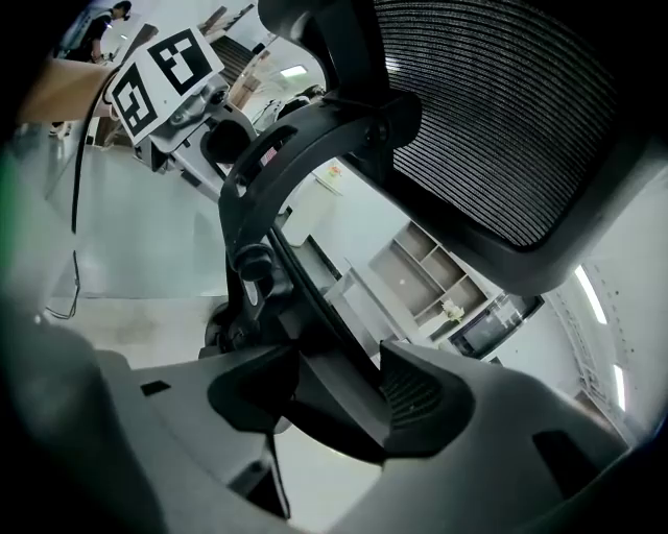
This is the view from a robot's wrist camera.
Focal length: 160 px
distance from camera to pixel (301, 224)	1578 millimeters
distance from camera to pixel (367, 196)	1484 millimeters
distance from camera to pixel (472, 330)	2901 millimeters
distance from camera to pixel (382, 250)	1373 millimeters
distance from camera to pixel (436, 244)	1143 millimeters
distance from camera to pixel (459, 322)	973 millimeters
